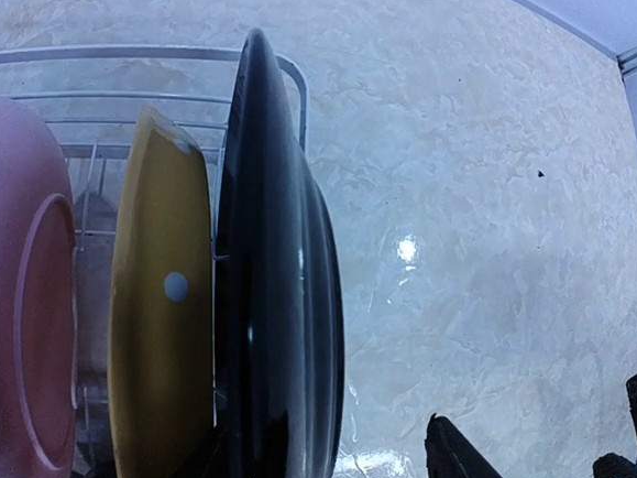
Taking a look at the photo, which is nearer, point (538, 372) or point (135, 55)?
point (135, 55)

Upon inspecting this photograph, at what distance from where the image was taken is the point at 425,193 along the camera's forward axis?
0.321 meters

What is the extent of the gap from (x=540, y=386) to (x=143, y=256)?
15.59 inches

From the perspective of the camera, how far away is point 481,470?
6.4cm

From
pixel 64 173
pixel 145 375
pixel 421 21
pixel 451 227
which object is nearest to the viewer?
pixel 145 375

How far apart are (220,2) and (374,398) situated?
0.356 meters

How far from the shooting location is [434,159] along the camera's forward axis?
0.328 m

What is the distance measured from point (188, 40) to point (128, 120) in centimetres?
8.5

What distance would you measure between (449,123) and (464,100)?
0.038 meters

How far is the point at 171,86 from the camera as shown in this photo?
27.2 centimetres

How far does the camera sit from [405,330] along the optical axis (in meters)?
0.299

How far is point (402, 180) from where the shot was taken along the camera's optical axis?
316 millimetres

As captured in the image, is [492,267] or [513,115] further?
[513,115]

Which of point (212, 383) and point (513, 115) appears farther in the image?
point (513, 115)

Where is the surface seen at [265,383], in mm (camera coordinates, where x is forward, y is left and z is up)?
(63, 9, -24)

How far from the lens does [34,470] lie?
0.087 metres

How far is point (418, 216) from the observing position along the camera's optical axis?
1.035 feet

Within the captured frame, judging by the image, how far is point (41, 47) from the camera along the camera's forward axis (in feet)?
0.798

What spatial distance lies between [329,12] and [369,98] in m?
0.096

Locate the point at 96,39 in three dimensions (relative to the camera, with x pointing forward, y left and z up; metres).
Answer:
(0.258, 0.186, 0.167)

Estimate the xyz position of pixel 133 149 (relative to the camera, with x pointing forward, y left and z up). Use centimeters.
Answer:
(9.4, 4.9, 2.4)

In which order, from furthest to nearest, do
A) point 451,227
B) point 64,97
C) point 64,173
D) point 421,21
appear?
point 421,21
point 451,227
point 64,97
point 64,173

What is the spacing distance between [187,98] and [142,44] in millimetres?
67
